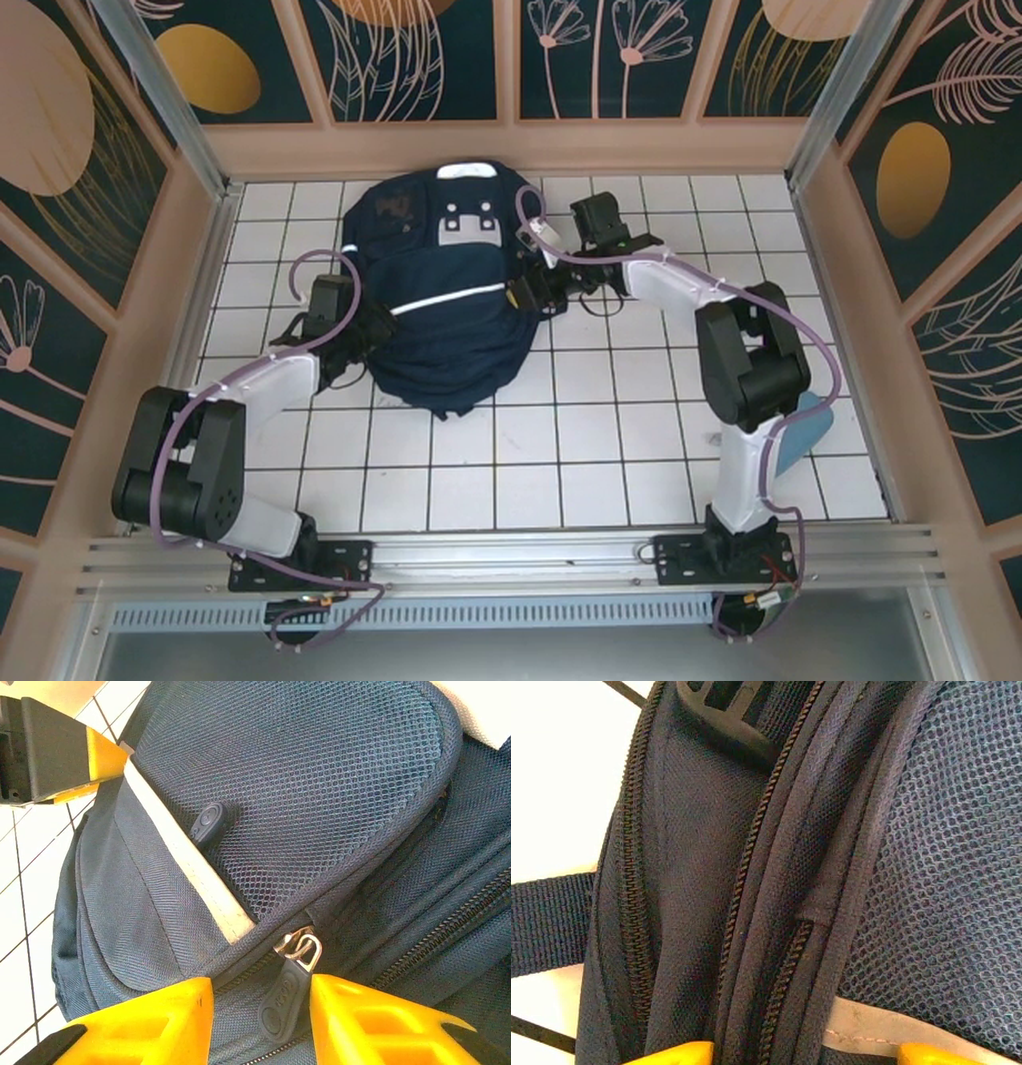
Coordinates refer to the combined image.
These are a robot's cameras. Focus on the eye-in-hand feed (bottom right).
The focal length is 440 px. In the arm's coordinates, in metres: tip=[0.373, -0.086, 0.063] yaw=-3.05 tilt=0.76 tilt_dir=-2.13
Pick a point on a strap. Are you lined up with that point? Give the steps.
Strap: pixel (513, 928)
Spot straight below the gripper: (806, 1063)
Gap right in the picture ≈ -0.059 m
Gap up in the picture ≈ 0.029 m
Picture right, in the arm's axes = (cos(yaw), sin(yaw)) = (cos(-3.05), sin(-3.05)) = (-0.996, -0.091)
Picture up, in the arm's axes = (-sin(yaw), cos(yaw)) = (0.091, -0.996)
Move = gap right × picture right + gap up × picture up = -0.059 × (-0.996, -0.091) + 0.029 × (0.091, -0.996) = (0.061, -0.024) m
Target = tip + move = (0.373, -0.086) + (0.061, -0.024) = (0.434, -0.110) m
Distance to move = √(0.061² + (-0.024)²) = 0.066 m
Lined up (within 0.02 m)? 0.066 ≥ 0.02, so no
